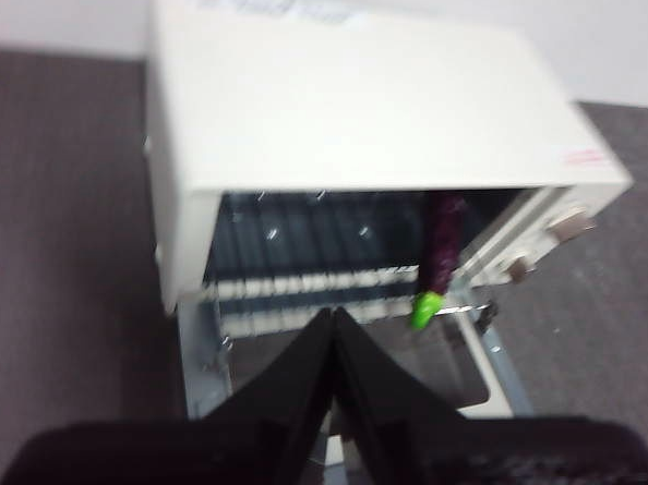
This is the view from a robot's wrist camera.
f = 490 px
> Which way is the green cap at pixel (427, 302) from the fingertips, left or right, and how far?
Maybe 0.076 metres right.
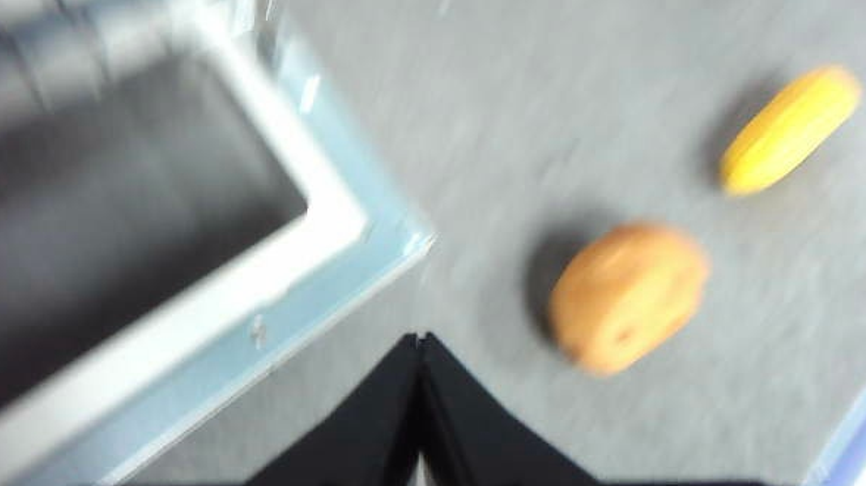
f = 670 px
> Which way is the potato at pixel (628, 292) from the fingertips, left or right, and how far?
Maybe 0.105 metres right.
